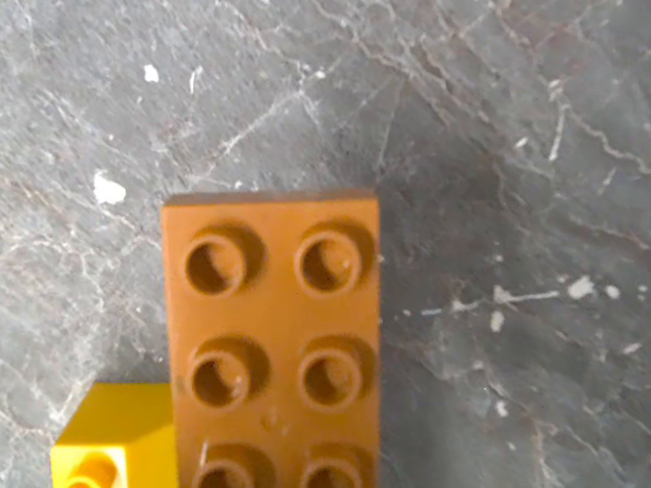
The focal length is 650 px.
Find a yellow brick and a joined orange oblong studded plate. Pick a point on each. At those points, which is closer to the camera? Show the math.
Yellow brick: pixel (114, 452), depth ≈ 13.3 cm
Joined orange oblong studded plate: pixel (268, 264), depth ≈ 9.2 cm
Comparison: 9.2 < 13.3
Answer: joined orange oblong studded plate
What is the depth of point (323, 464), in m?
0.095
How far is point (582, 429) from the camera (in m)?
0.157
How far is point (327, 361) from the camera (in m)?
0.095
